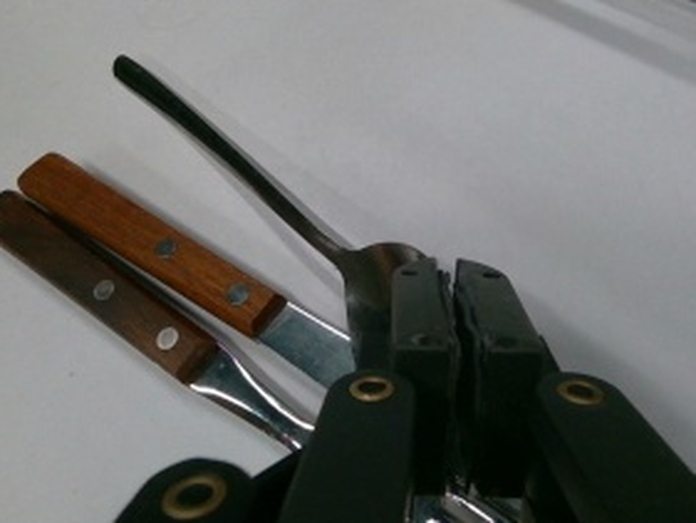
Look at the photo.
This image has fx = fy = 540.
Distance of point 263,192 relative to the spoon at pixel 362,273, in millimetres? about 59 millimeters
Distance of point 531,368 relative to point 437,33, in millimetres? about 139 millimeters
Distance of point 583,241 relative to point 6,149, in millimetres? about 197 millimeters
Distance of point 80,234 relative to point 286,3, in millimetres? about 111 millimeters
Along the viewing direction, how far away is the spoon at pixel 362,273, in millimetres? about 117 millimeters
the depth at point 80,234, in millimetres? about 163 millimeters
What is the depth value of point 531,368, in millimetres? about 72 millimeters
